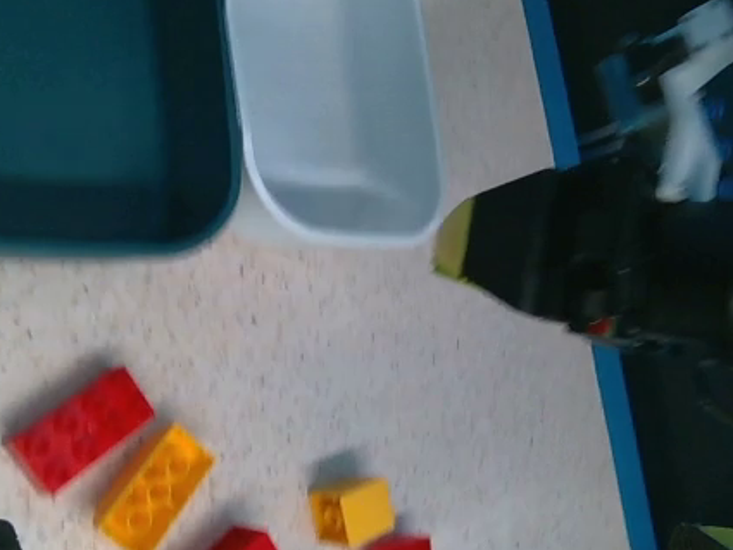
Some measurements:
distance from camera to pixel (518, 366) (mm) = 584
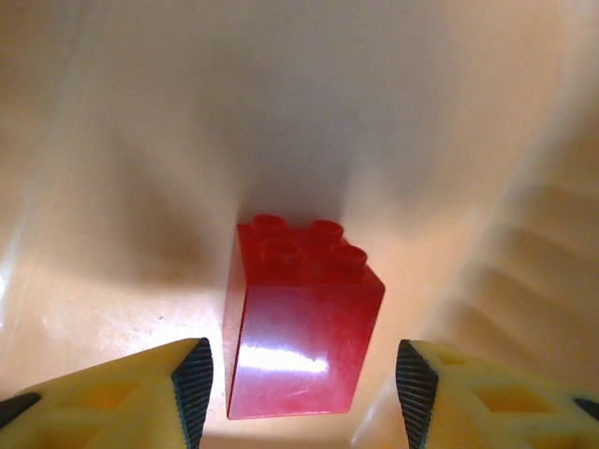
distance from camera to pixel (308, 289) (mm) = 77
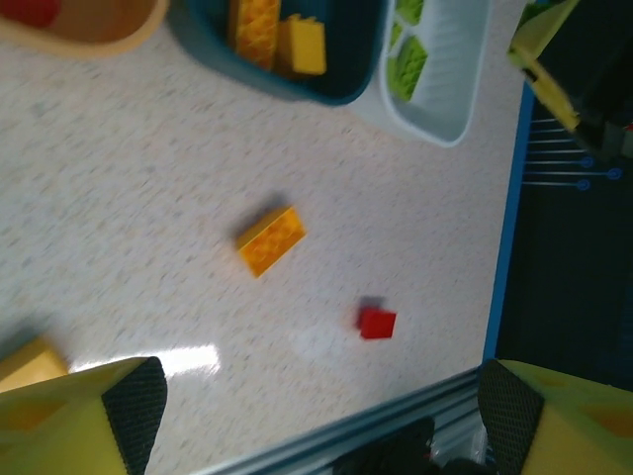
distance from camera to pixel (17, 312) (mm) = 236
